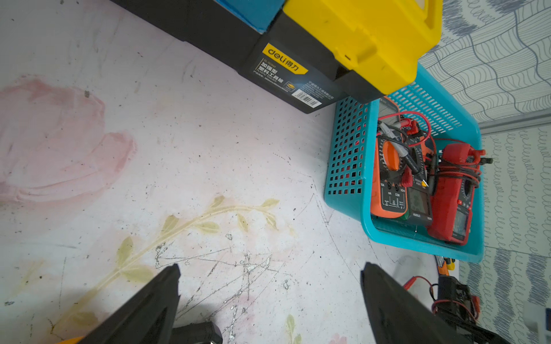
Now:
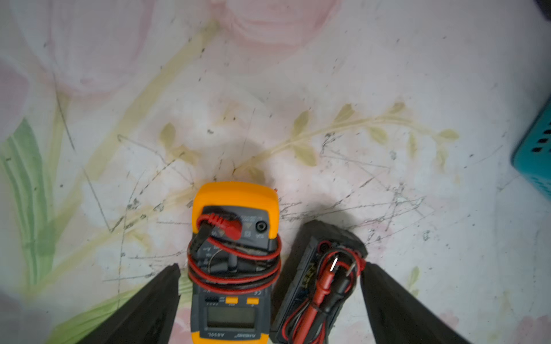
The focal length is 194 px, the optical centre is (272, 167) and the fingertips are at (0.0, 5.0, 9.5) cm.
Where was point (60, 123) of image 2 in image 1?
out of view
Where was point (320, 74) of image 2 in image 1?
[133, 203]
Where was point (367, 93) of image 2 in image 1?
[187, 200]
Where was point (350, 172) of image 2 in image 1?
[193, 268]
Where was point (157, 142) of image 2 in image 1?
out of view
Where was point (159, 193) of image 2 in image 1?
out of view
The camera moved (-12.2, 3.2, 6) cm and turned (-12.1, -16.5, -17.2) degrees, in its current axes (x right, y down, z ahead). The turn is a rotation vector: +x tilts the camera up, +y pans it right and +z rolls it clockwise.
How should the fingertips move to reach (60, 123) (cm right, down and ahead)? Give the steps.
In image 1: out of view, so can't triangulate
Depth by eye ≈ 14.5 cm
Right of the camera ≈ -15.9 cm
Down from the camera ≈ -3.1 cm
Offset = (right, down, depth) - fingertips = (-15.9, -3.1, 14.5) - (0.0, 5.0, 9.5) = (-15.9, -8.1, 5.0) cm
Between the fingers? no
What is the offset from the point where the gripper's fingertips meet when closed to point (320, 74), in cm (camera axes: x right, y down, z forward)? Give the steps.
In image 1: (133, 203)
Lens distortion: small
Without the rotation = (133, 203) rotated by (12.1, 16.5, 17.2) degrees = (206, 131)
Shift in x = 206 - 320 = -114 px
Pixels from centre = 206 - 272 = -66 px
Depth = (focal length × move right - pixels from centre × move ahead) / shift = (194 × (-12.2) - (-66) × 6) / (-114) = (-2366.8 - (-396)) / (-114) = -1970.8 / (-114) = 17.3 cm
Right of the camera ≈ 4.3 cm
Down from the camera ≈ -7.8 cm
Offset = (right, down, depth) - fingertips = (4.3, -7.8, 17.3) - (0.0, 5.0, 9.5) = (4.3, -12.8, 7.8) cm
Between the fingers? no
